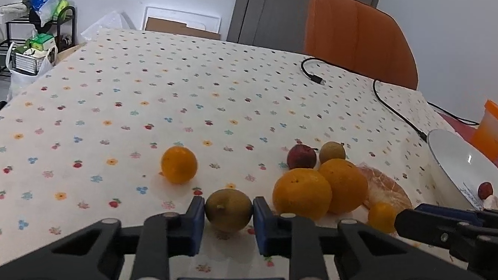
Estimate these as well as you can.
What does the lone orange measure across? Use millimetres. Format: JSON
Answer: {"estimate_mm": 26}
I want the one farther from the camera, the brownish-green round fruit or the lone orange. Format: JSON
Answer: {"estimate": "lone orange"}
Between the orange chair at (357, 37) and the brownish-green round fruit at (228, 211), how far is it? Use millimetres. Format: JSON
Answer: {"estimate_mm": 708}
